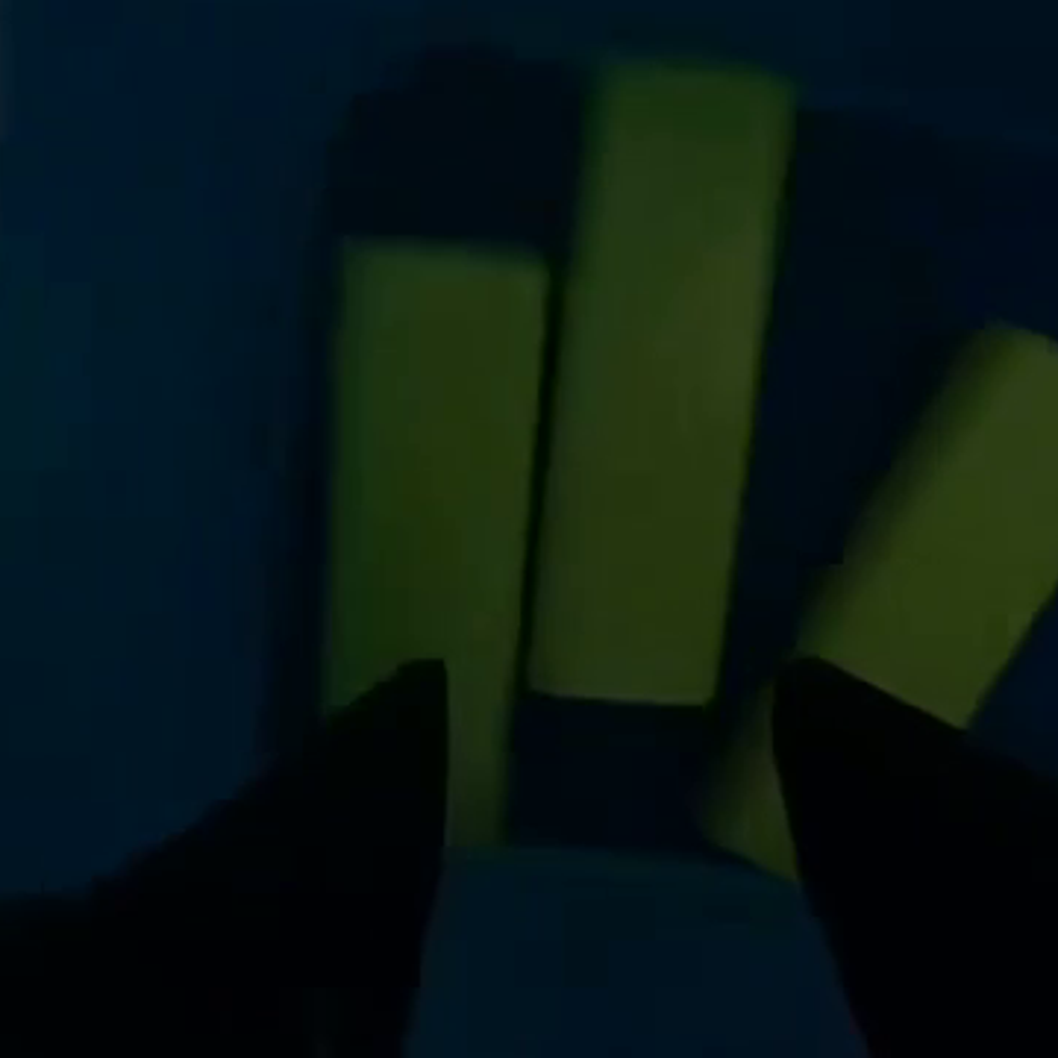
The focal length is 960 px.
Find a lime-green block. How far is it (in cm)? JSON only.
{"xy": [1033, 436], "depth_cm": 11.6}
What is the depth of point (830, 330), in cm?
12.8
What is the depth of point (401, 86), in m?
0.122
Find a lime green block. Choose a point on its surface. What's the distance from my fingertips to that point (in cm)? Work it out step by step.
Where the fingertips would meet: at (609, 704), depth ≈ 11.0 cm
Lime green block: at (686, 127), depth ≈ 11.0 cm
Forward = object depth - fingertip depth = 11.0 - 11.0 = 0.0 cm
Right of the fingertips ≈ 0.9 cm
Down from the fingertips ≈ -6.7 cm
Straight-line distance = √(forward² + right² + down²) = √(0.0² + 0.9² + (-6.7)²) = 6.8 cm
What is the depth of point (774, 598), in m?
0.134
